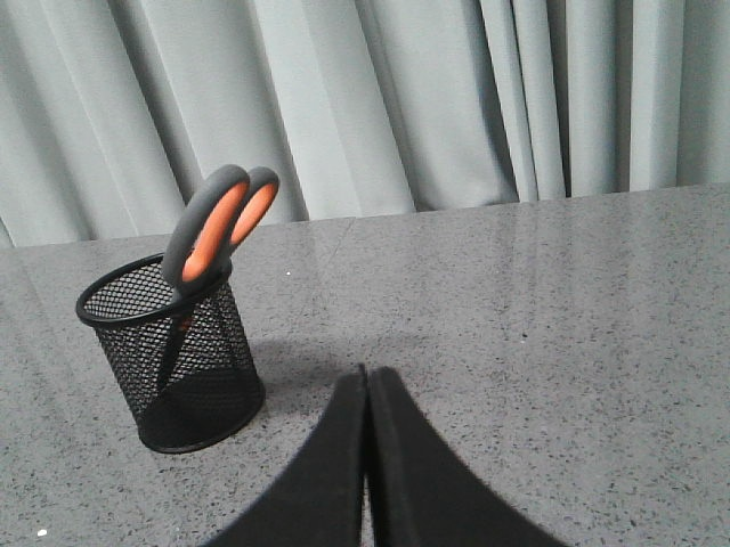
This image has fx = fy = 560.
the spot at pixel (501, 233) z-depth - 53.5 cm
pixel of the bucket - (171, 354)
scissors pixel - (218, 229)
